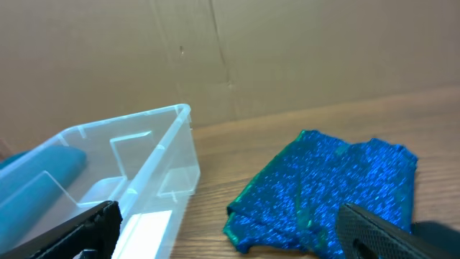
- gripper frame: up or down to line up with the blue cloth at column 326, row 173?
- It's down.
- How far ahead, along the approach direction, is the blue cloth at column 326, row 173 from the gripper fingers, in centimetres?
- That'd be 19.4 centimetres.
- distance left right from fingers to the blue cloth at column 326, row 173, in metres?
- From here, 0.134 metres to the right.
